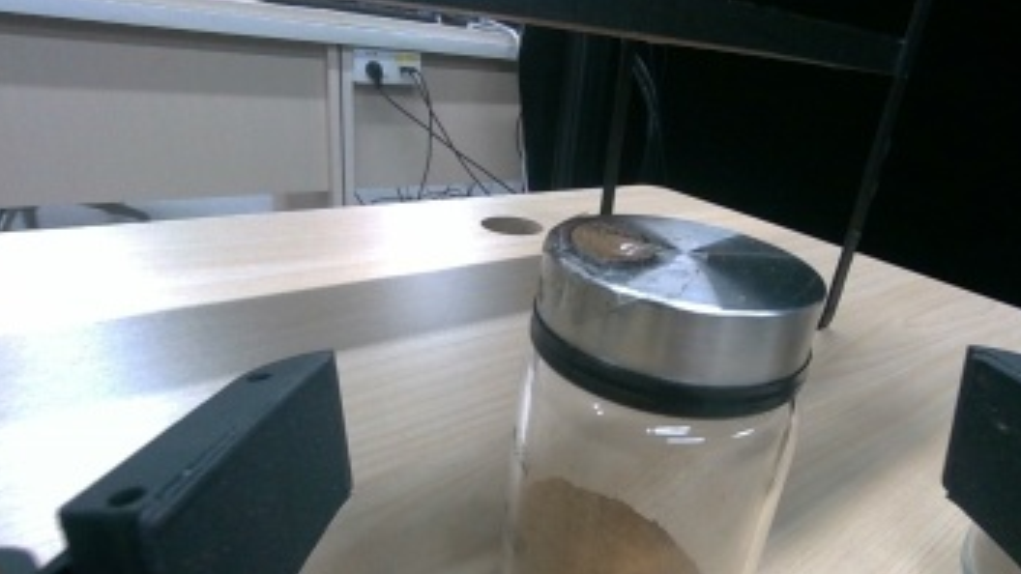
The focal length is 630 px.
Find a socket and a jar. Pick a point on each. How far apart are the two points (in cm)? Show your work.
Socket: at (393, 59), depth ≈ 156.4 cm
Jar: at (677, 305), depth ≈ 12.0 cm
Gap in the image plane ≈ 83.0 cm
Depth gap = 156.4 − 12.0 = 144.4 cm
Straight-line distance = √(gap in the image plane² + depth gap²) = √(83.0² + 144.4²) = 166.6 cm
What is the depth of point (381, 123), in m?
1.605
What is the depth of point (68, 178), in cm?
123.4
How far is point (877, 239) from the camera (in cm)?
115.6
